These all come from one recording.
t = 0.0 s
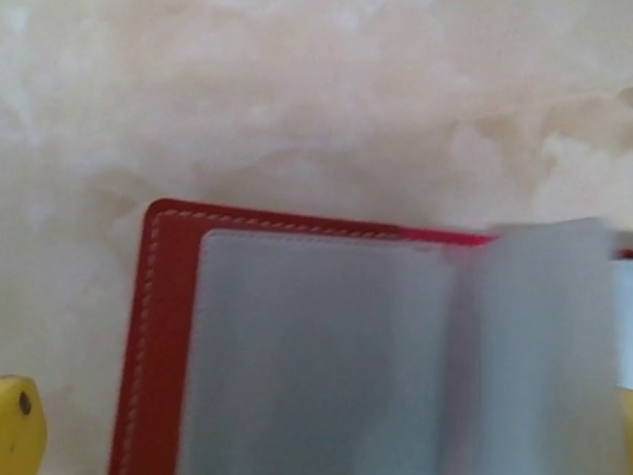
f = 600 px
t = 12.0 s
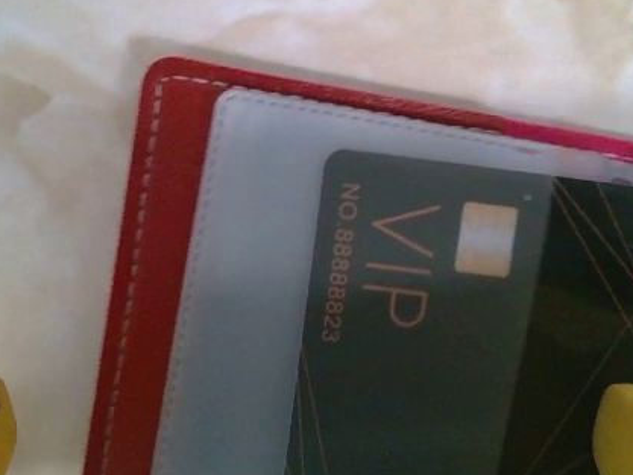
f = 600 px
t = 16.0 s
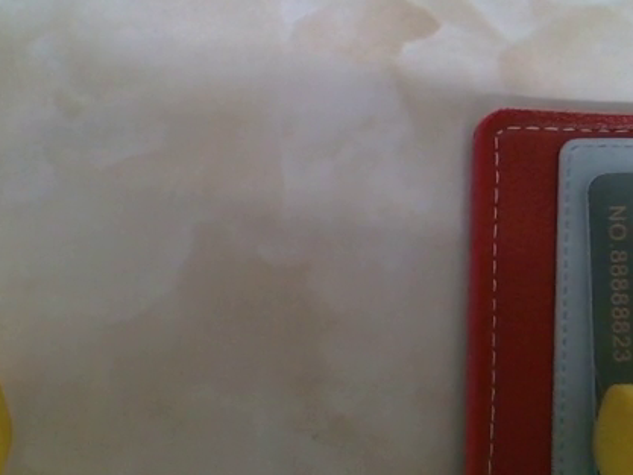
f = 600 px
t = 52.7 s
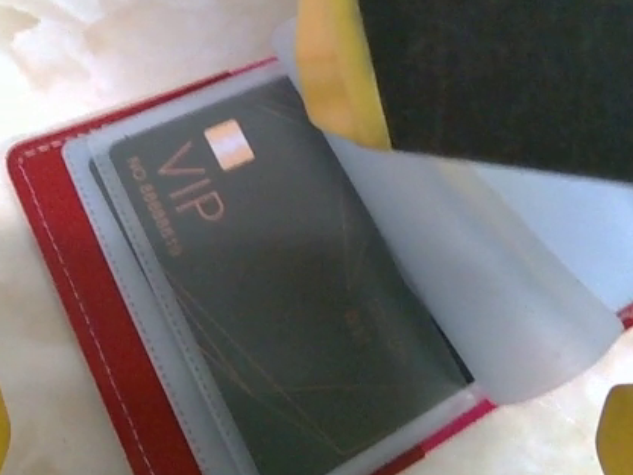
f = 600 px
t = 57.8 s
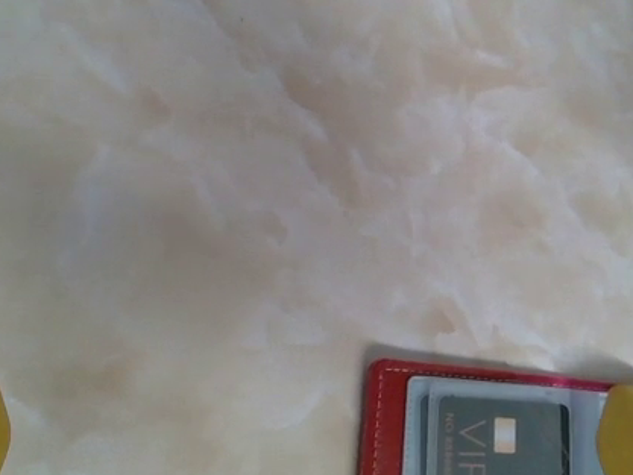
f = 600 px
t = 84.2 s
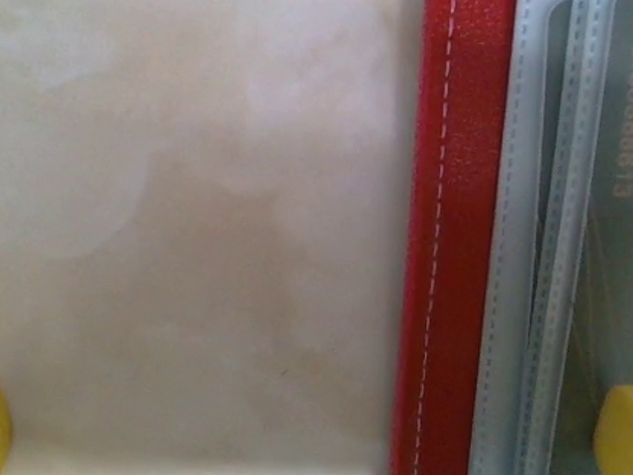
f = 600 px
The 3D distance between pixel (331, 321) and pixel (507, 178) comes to 4cm.
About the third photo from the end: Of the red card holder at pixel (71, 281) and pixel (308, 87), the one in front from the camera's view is pixel (308, 87).
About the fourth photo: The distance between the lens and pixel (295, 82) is 15cm.
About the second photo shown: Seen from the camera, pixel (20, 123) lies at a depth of 10cm.
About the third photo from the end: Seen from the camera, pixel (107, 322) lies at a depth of 13cm.
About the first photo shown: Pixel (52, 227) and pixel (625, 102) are 14cm apart.
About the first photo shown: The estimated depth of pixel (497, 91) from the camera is 15cm.
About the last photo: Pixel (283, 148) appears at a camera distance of 9cm.
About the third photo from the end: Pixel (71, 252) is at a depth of 14cm.
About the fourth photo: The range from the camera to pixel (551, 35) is 6cm.
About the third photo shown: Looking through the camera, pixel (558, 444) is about 10cm away.
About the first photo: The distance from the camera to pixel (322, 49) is 15cm.
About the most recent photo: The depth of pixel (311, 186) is 9cm.
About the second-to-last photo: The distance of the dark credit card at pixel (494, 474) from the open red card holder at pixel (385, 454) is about 4cm.
